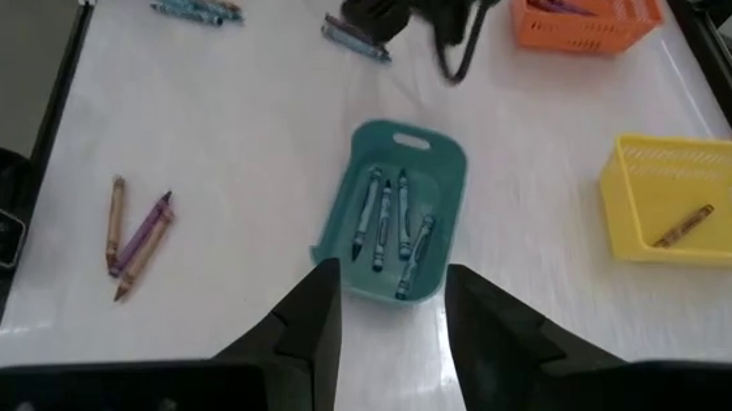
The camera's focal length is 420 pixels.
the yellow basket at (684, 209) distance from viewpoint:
42.5 cm
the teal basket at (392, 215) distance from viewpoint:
40.3 cm
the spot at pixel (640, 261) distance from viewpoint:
40.1 cm
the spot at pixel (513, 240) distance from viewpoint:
40.4 cm
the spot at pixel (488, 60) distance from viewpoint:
50.4 cm
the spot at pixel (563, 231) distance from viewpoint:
41.1 cm
